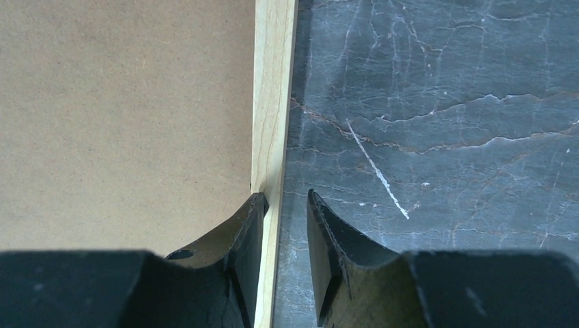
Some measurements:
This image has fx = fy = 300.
Prompt: Checking: how far is the point at <212, 180> from my camera right now? (in centimeters)
Response: 16.5

Prompt: How far away from the viewer does the point at <532, 131> sit? (in centimeters)
Response: 13.6

Prompt: Quick sanity check: the point at <337, 110> more than 20 centimeters out from the camera? Return a boolean.
Response: false

Prompt: Would the point at <102, 221> be more than 40 centimeters from the camera in this shot? Return a boolean.
Response: false

Prompt: Kindly provide the distance between the point at <310, 195> and the point at <102, 221>. (in centimeters)
Response: 14.3

